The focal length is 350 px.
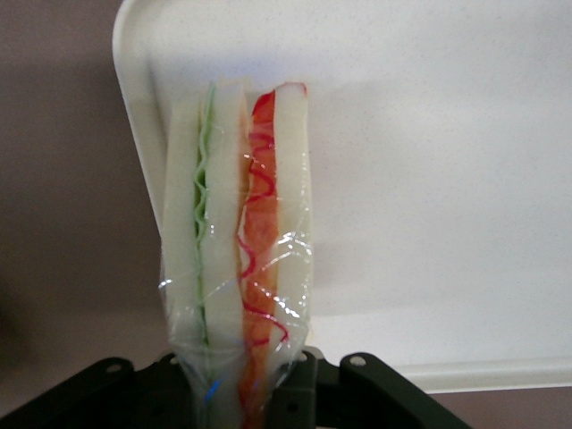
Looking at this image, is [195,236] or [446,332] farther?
[446,332]

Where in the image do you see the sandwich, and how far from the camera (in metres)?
[239,251], 0.110 metres

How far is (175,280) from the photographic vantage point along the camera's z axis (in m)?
0.112

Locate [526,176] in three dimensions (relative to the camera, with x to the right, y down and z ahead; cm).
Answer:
(13.0, -2.3, 18.8)

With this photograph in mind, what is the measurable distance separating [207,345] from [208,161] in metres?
0.060

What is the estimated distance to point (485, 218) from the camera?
0.200 meters

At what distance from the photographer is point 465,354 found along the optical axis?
0.842 feet

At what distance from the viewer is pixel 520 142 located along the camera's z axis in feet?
0.587

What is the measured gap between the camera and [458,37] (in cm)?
15.5

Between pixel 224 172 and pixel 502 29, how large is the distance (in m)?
0.141

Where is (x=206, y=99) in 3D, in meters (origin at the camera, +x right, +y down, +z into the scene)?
(-0.030, -0.044, 0.127)

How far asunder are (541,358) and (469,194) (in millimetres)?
165

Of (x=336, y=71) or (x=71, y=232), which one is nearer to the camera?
(x=336, y=71)

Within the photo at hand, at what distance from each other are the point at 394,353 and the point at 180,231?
204mm

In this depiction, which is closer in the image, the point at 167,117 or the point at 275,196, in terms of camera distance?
the point at 275,196

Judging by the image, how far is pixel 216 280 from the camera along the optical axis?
109mm

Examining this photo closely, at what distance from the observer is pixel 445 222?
0.201 m

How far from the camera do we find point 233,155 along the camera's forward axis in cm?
11.8
